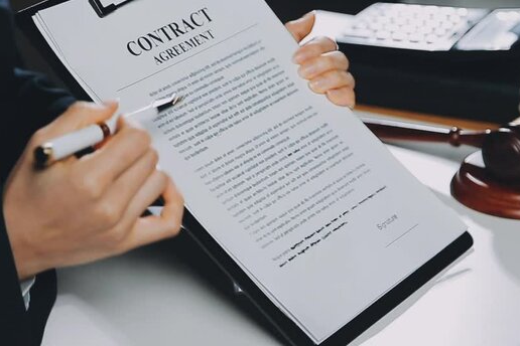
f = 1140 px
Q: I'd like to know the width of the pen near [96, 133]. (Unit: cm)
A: 1.2cm
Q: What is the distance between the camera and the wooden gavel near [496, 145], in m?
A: 0.898m
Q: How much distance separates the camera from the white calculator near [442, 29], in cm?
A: 106.7cm
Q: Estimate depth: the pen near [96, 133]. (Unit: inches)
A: 28.0in
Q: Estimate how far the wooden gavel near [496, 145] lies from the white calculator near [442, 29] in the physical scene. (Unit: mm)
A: 203mm
